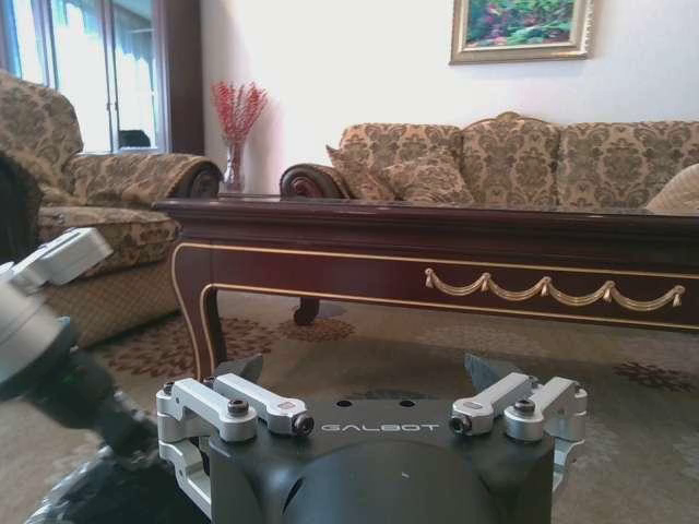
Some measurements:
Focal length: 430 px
**Question:** Give me the depth of pixel (48, 381). Tell me briefly.
**Answer:** From the lens, pixel (48, 381) is about 29 cm away.

**Question:** Give me the depth of pixel (188, 138). Tell me briefly.
**Answer:** From the lens, pixel (188, 138) is about 305 cm away.

**Question:** Give me the depth of pixel (613, 175). Tell me briefly.
**Answer:** From the lens, pixel (613, 175) is about 224 cm away.

**Question:** Give me the depth of pixel (78, 45). Tell me briefly.
**Answer:** From the lens, pixel (78, 45) is about 301 cm away.

**Question:** Give me the depth of pixel (143, 120). Tell me briefly.
**Answer:** From the lens, pixel (143, 120) is about 299 cm away.

**Question:** Give me the depth of pixel (474, 81). Tell me briefly.
**Answer:** From the lens, pixel (474, 81) is about 269 cm away.

